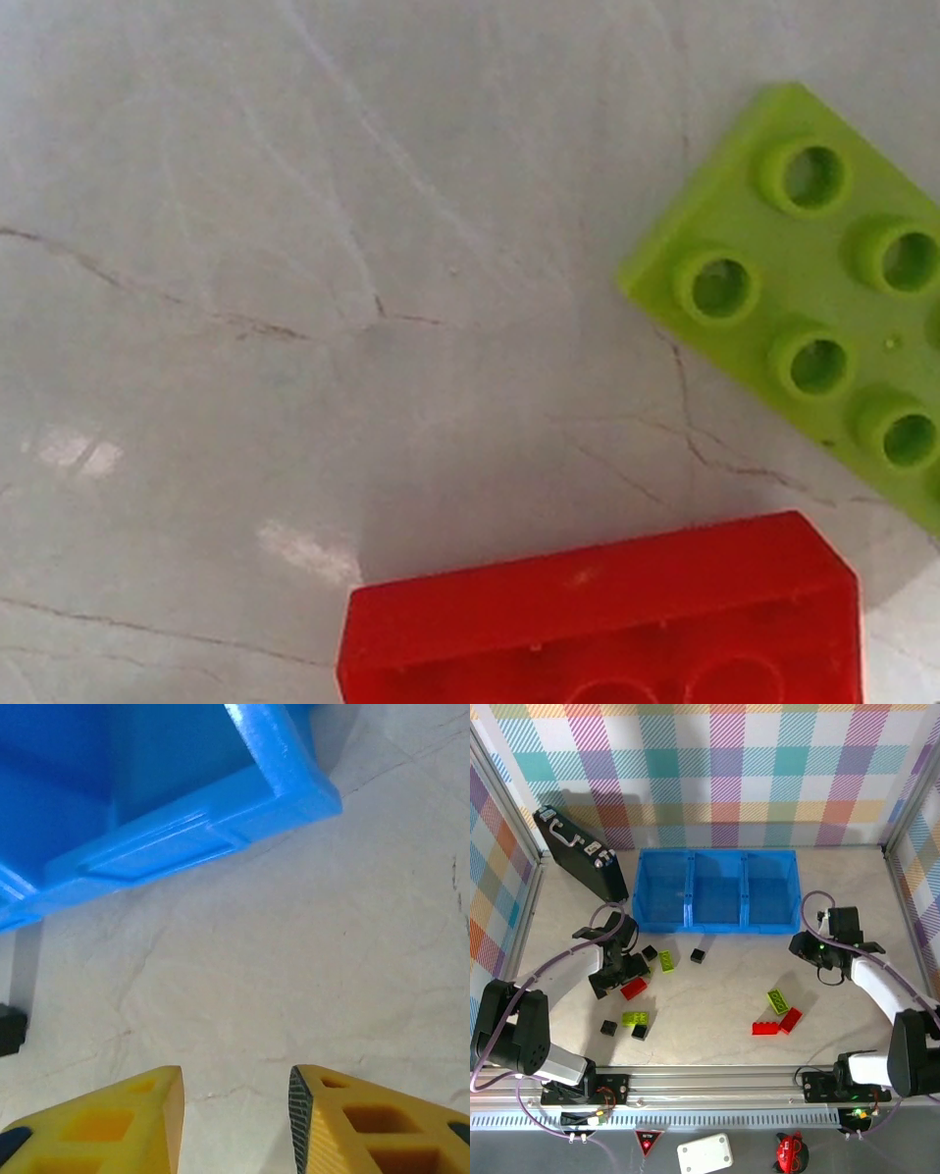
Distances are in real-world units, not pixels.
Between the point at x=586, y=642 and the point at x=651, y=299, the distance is 4.4 centimeters.
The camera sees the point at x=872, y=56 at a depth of 11.4 centimeters.
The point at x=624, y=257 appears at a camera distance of 12.0 centimeters.
